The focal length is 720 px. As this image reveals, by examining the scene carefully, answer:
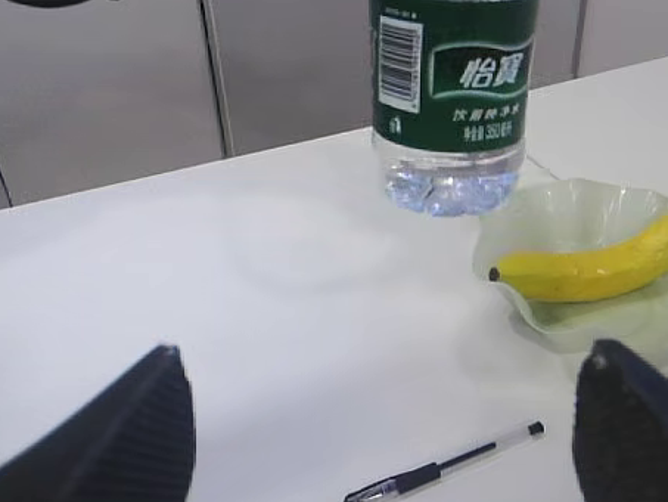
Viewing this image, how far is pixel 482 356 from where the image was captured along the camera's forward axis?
57.0cm

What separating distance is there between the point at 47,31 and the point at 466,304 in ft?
3.29

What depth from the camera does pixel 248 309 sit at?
640 millimetres

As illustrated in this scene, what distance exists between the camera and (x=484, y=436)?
0.51m

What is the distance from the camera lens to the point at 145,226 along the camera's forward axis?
760 millimetres

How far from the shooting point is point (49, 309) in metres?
0.66

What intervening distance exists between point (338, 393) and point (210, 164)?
15.58 inches

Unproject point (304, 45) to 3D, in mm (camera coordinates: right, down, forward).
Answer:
(-58, -404, 1411)

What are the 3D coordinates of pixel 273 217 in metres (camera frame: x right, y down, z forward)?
(-0.062, -0.035, 0.755)

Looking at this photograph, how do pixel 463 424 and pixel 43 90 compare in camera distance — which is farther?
pixel 43 90

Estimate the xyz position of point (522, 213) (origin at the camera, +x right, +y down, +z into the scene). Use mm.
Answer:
(173, -34, 653)

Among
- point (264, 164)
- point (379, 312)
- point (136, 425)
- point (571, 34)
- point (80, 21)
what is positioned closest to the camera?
point (136, 425)

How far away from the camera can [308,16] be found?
1380mm

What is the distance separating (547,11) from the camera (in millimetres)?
1572

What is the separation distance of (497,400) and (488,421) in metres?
0.02

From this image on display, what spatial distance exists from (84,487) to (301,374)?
49.4 cm

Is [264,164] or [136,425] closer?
[136,425]

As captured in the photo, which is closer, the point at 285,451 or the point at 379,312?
the point at 285,451

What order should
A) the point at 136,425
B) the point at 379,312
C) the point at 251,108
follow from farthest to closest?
the point at 251,108
the point at 379,312
the point at 136,425

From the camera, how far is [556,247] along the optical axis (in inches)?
25.93

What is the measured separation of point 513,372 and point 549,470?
88mm

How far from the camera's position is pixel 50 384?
587mm

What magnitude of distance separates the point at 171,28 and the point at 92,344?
865mm
